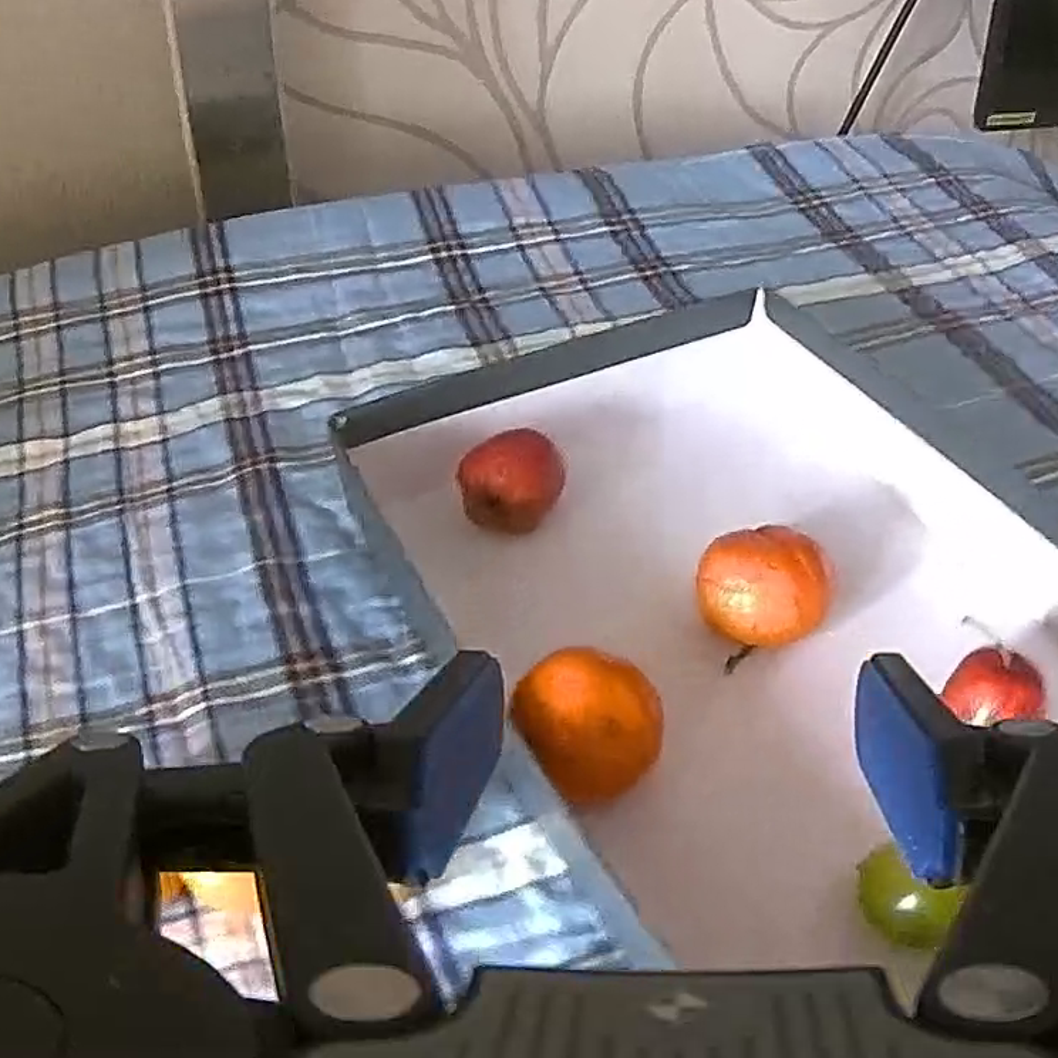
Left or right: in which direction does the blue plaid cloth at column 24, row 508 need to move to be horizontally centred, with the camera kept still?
right

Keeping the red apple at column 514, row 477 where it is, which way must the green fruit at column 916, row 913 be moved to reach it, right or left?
left

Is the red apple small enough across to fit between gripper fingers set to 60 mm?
yep

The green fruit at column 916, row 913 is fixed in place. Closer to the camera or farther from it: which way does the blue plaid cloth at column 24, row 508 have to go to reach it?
closer

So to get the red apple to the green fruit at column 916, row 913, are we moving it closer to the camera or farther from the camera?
closer

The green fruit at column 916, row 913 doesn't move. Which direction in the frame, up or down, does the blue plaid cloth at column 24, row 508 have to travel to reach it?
down

